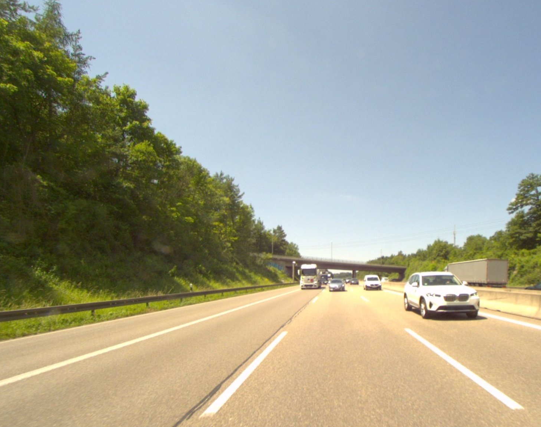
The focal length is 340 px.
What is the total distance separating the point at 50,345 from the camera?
9885 millimetres

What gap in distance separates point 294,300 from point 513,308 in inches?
583

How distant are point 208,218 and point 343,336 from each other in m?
52.3

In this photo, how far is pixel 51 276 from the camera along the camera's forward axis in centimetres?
1915

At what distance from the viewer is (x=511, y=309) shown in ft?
35.6

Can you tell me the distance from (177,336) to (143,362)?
333 centimetres

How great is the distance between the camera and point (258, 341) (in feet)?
28.7

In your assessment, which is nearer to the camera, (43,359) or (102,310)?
(43,359)

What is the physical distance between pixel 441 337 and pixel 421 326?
6.19 ft

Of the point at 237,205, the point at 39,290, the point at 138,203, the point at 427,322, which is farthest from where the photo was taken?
the point at 237,205

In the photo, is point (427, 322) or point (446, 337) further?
point (427, 322)

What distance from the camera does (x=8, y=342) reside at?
34.3ft

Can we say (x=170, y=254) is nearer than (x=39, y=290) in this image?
No

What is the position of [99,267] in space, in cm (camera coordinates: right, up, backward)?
(-1072, -372, -2388)

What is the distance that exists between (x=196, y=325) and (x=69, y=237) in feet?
42.9

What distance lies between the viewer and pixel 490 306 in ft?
40.5

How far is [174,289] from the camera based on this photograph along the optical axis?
2777cm

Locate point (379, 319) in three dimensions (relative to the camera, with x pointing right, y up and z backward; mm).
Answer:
(4113, -3929, -11714)

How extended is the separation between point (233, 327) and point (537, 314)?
1017 cm

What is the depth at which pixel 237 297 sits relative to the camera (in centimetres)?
2942

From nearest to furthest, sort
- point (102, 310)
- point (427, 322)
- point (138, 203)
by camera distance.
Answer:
1. point (427, 322)
2. point (102, 310)
3. point (138, 203)

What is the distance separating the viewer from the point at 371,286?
3777 centimetres

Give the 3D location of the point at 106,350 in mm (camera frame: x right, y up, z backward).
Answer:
(-3941, -3405, -8622)
